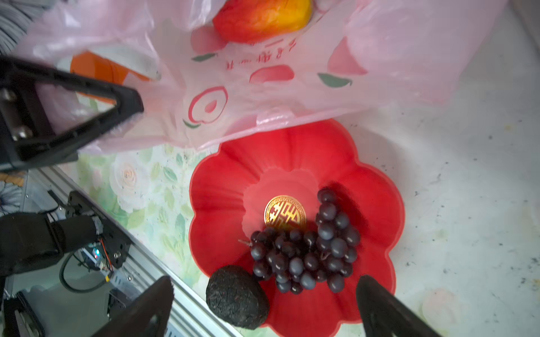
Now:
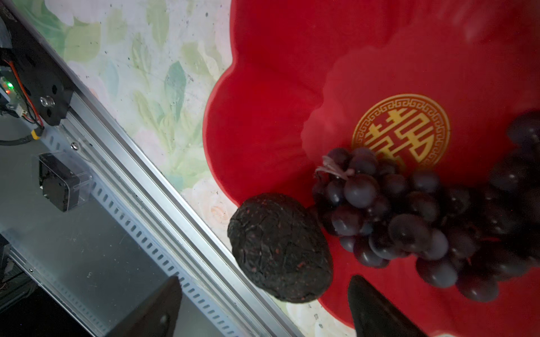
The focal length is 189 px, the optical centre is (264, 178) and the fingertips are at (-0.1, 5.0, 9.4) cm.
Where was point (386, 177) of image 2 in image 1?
[276, 239]
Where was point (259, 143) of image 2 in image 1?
[220, 241]
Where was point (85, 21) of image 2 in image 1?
[137, 209]
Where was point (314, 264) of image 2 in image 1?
[244, 296]
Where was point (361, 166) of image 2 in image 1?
[259, 237]
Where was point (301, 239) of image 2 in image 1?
[235, 284]
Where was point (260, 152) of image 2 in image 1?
[221, 246]
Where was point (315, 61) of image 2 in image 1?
[234, 196]
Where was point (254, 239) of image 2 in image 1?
[212, 290]
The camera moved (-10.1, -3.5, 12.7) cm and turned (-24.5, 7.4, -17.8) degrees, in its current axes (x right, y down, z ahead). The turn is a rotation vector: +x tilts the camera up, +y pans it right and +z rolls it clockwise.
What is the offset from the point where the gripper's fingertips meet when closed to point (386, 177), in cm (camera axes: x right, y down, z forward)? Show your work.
Same point in image 1: (276, 239)
Lens distortion: small
With the camera's turn undone = (276, 239) rotated by (24.5, -7.4, 17.8) degrees = (245, 154)
Shift in x = 245 - 386 = -141 px
Pixels from centre = 245 - 264 = -19 px
Depth = (focal length * move right - pixels from centre * move ahead) / shift = (189 * (-10.1) - (-19) * 12.7) / (-141) = (-1908.9 - (-241.3)) / (-141) = -1667.6 / (-141) = 11.8 cm
Right of the camera = (x - centre x) * depth / focal length = (386 - 264) * 11.8 / 189 = 7.6 cm
Down from the camera = (y - centre y) * depth / focal length = (177 - 178) * 11.8 / 189 = -0.1 cm
From the fingertips = (right, down, depth) - fingertips = (7.6, -0.1, 11.8) - (-0.1, 5.0, 9.4) = (7.7, -5.1, 2.4) cm
Between the fingers? no
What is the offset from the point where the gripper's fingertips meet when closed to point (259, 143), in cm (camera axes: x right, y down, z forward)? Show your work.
Same point in image 1: (220, 241)
Lens distortion: small
With the camera's turn undone = (220, 241) rotated by (24.5, -7.4, 17.8) degrees = (190, 140)
Shift in x = 190 - 259 = -69 px
Pixels from centre = 190 - 264 = -74 px
Depth = (focal length * move right - pixels from centre * move ahead) / shift = (189 * (-10.1) - (-74) * 12.7) / (-69) = (-1908.9 - (-939.8)) / (-69) = -969.1 / (-69) = 14.0 cm
Right of the camera ≈ -0.4 cm
Down from the camera ≈ -2.4 cm
From the fingertips = (right, down, depth) - fingertips = (-0.4, -2.4, 14.0) - (-0.1, 5.0, 9.4) = (-0.3, -7.4, 4.6) cm
Between the fingers? no
